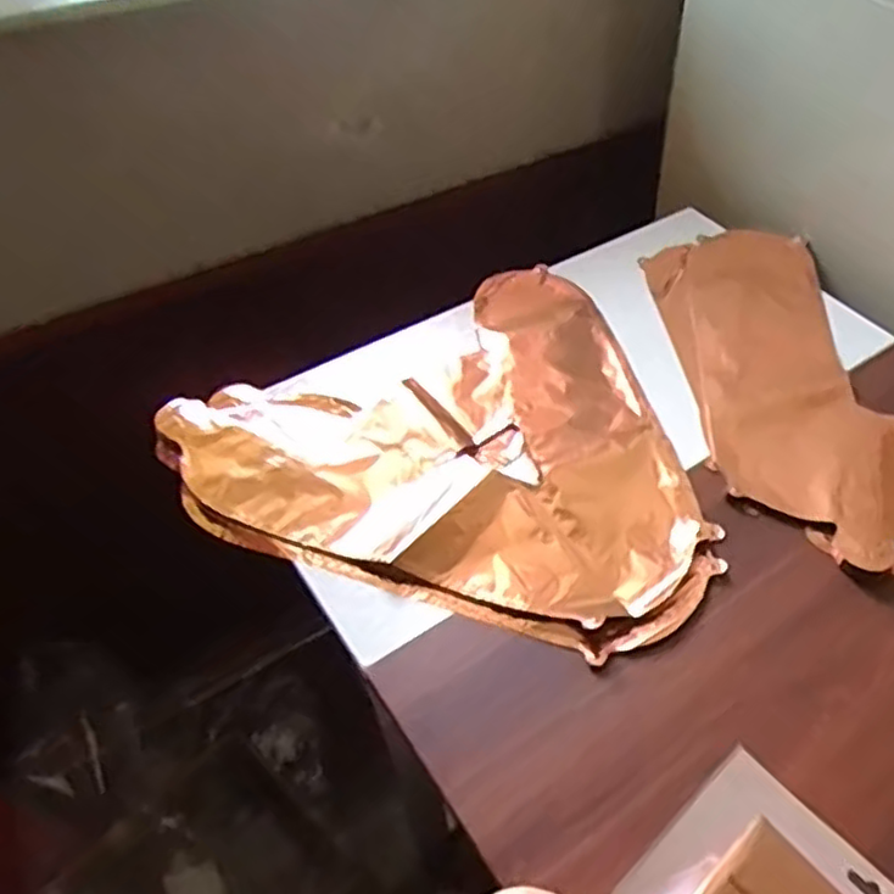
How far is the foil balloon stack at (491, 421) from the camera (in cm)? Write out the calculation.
Edges: (194, 521), (625, 352)
True span ~ 36.3 cm
Span in pixels = sqrt((625 - 194)**2 + (521 - 352)**2) = 463 px
Focal length ~ 790 px
Distance from the camera = focal length * true span / span in pixels = 790 * 36.3 / 463 = 61.9 cm
